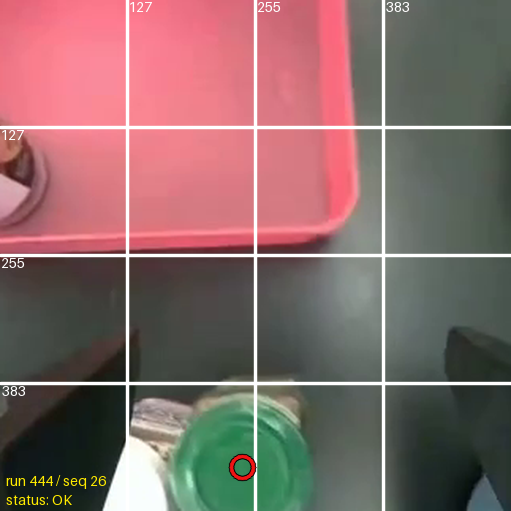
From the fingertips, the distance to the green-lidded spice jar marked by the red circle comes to 0.068 m.
